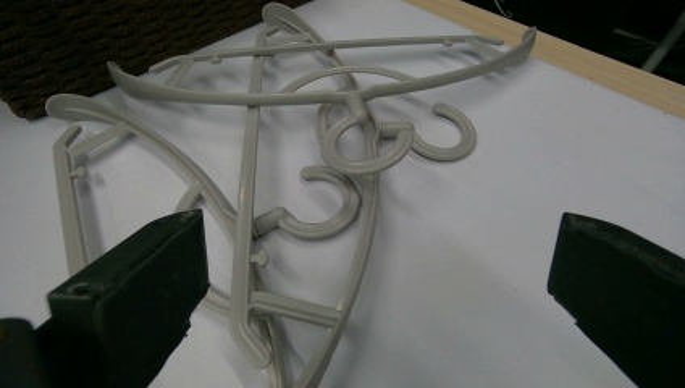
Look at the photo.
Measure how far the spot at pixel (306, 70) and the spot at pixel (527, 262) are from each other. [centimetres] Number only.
26.8

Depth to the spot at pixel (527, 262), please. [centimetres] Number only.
22.9

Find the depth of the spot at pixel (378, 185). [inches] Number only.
10.6

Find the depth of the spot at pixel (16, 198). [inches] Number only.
10.5

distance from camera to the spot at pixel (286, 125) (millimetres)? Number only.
311

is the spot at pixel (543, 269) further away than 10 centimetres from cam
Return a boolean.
true

